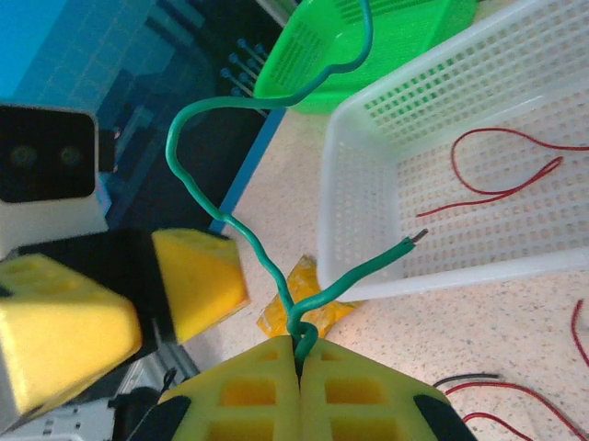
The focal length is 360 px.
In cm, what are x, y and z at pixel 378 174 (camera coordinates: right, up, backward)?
(10.9, 6.6, -47.4)

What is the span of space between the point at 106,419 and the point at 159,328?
0.344m

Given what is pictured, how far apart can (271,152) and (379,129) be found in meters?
0.319

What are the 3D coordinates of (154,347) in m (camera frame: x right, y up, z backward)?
(-0.074, -0.065, -0.188)

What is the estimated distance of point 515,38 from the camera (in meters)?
0.353

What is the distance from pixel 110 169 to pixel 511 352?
0.348 m

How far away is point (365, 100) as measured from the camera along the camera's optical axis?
0.444m

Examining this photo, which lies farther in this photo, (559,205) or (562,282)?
(559,205)

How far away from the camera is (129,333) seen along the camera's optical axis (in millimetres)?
105

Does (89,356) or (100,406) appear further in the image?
(100,406)

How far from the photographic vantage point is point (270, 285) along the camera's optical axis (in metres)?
0.579

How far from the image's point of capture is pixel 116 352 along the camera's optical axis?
10.5 cm

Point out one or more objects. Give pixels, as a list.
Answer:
- green cable (230, 219)
- red cable (502, 193)

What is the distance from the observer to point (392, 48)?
603 mm

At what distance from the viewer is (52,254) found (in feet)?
0.515

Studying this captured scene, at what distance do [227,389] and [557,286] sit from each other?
0.348 m

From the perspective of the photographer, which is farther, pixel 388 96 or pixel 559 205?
pixel 388 96

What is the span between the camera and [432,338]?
372 mm
